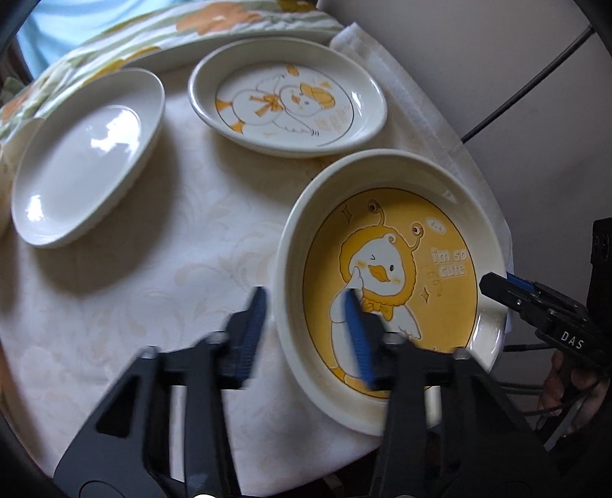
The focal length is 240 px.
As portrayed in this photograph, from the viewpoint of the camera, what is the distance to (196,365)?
6.2cm

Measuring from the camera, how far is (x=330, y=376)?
0.380 feet

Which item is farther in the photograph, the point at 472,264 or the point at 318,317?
the point at 472,264

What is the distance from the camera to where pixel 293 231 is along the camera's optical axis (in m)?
0.119

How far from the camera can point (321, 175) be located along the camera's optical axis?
133 millimetres

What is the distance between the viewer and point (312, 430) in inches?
4.55

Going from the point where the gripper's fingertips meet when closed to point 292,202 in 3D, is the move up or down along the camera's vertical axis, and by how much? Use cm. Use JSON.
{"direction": "up", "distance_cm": 5.7}

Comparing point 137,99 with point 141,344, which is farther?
point 137,99

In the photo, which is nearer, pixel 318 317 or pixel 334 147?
pixel 318 317

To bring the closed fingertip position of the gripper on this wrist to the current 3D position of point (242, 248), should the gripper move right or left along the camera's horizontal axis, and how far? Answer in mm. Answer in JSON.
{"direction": "left", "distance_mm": 40}

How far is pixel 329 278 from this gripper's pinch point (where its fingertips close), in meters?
0.019

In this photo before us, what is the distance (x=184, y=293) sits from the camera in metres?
0.128

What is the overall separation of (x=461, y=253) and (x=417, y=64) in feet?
2.466

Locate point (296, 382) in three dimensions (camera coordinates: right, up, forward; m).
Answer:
(-0.006, -0.092, 0.127)

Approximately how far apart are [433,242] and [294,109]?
0.164 meters

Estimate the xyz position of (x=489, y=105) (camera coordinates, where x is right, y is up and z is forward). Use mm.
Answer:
(503, 355, 426)

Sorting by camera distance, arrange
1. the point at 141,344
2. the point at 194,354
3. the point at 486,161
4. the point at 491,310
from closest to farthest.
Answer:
the point at 194,354
the point at 141,344
the point at 491,310
the point at 486,161

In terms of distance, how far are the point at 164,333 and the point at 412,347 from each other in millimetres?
134

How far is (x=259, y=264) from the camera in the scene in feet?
0.477

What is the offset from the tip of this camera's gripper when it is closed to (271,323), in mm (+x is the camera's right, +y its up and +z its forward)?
(-21, -19, 5)

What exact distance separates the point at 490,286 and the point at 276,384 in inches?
6.52

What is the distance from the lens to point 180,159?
15.4 centimetres

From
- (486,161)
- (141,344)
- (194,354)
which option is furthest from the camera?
(486,161)

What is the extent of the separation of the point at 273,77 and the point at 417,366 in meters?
0.253

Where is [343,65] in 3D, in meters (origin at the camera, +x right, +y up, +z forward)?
(0.041, 0.185, 0.207)

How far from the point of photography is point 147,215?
0.446 feet

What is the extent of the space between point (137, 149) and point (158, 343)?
148mm
